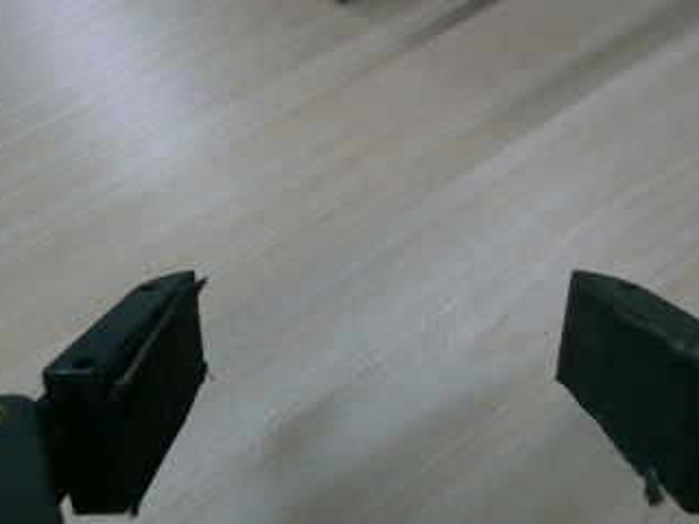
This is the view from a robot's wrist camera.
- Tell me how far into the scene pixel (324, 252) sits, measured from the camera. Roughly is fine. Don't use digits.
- one hundred fifty-three millimetres
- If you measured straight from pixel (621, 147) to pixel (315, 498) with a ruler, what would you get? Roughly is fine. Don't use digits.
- one hundred forty-nine millimetres
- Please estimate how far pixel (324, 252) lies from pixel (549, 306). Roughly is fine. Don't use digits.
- sixty-nine millimetres
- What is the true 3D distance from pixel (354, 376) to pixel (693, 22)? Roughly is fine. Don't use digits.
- two hundred millimetres
